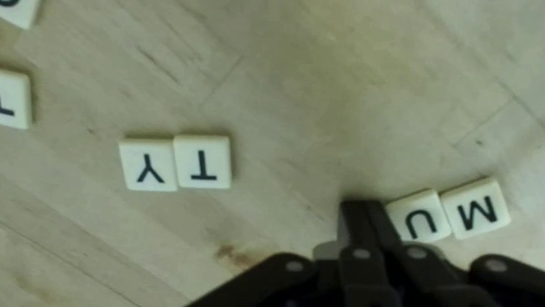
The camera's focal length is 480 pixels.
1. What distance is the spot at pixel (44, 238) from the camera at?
It's about 18.6 centimeters away.
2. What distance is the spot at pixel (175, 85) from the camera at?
It's about 15.3 centimeters away.
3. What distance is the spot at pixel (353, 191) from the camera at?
It's about 16.4 centimeters away.
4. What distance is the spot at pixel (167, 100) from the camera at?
It's about 15.5 centimeters away.
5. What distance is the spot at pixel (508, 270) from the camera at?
It's about 11.6 centimeters away.
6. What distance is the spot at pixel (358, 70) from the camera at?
It's about 14.6 centimeters away.
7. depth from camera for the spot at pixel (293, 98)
Close to 15.1 centimeters.
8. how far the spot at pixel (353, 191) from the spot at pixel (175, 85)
Approximately 6.9 centimeters.
